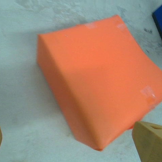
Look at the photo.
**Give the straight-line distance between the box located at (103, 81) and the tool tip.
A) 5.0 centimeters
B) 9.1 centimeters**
B

